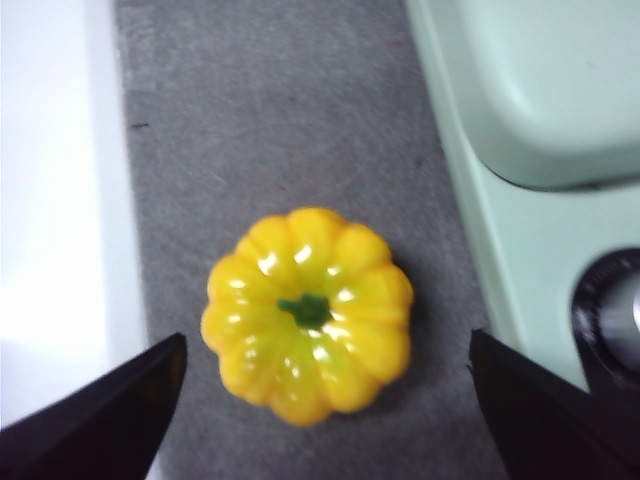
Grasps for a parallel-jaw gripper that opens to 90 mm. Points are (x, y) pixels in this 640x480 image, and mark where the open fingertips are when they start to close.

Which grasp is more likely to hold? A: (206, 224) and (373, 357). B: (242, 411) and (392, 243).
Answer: B

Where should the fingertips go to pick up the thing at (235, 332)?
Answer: [[226, 394], [390, 242]]

